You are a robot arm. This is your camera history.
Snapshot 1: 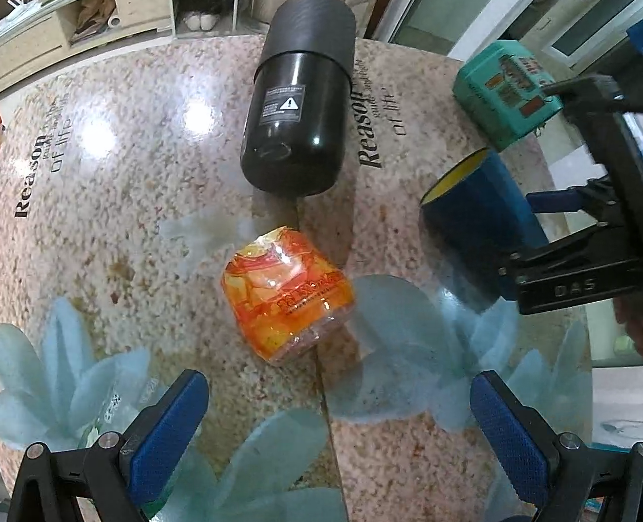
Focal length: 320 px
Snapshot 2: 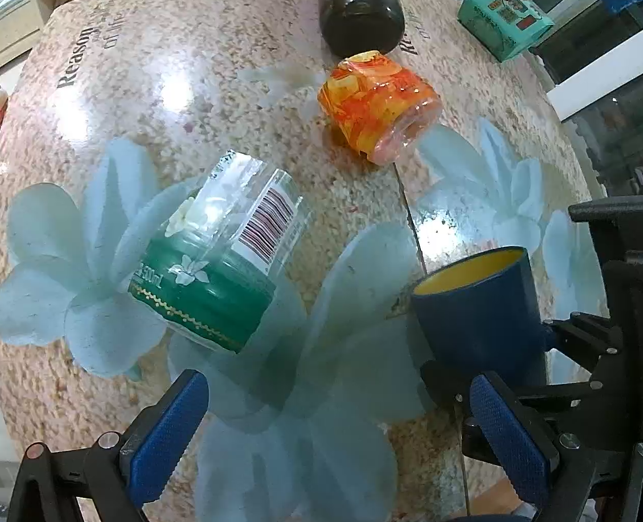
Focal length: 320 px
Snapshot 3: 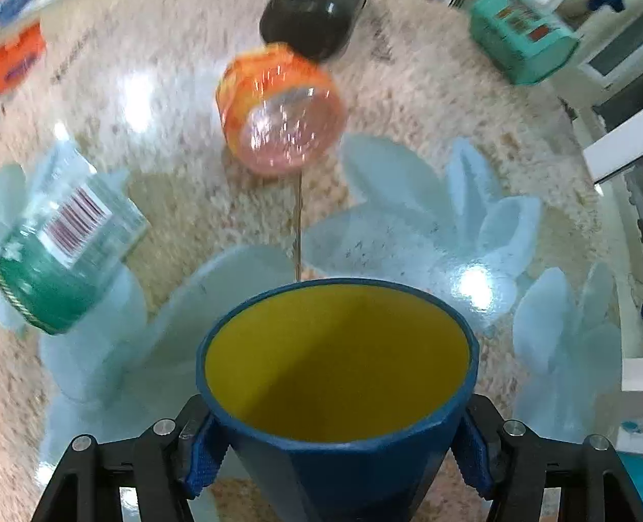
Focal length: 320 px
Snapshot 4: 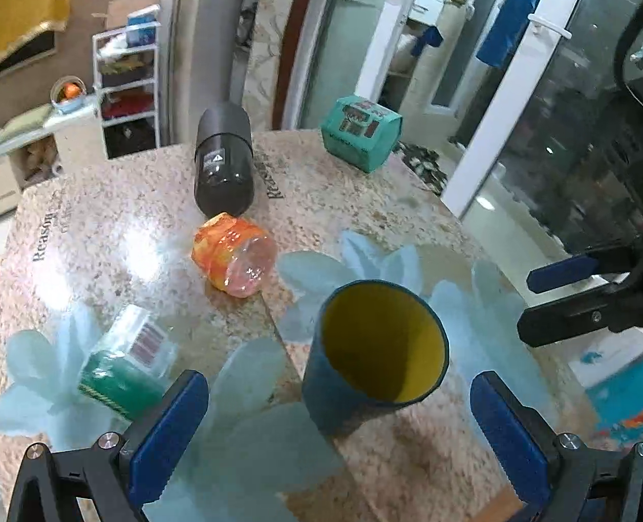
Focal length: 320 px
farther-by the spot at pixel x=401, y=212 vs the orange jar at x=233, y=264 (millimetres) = 188
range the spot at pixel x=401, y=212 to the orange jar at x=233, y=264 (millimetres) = 274
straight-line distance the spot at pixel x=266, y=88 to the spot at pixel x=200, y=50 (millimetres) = 413
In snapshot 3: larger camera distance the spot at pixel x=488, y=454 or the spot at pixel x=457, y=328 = spot at pixel x=457, y=328
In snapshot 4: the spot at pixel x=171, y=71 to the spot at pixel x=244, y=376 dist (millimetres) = 1674
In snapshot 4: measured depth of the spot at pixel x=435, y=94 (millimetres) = 2094
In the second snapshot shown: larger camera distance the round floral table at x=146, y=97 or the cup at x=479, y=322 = round floral table
